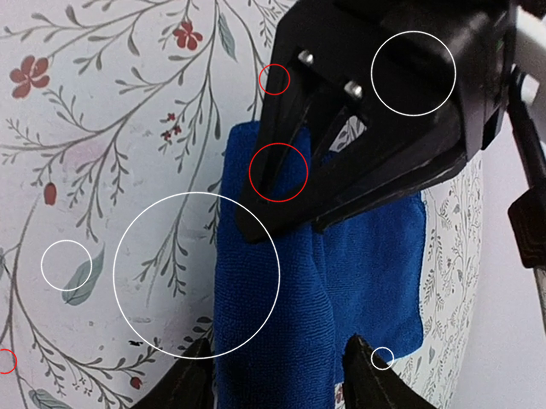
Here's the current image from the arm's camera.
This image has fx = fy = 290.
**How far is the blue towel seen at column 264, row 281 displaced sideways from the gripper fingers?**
Left: 0.4 cm.

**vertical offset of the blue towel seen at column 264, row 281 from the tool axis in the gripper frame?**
Up: 2.2 cm.

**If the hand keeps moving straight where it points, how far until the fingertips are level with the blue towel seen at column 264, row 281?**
1.3 cm.

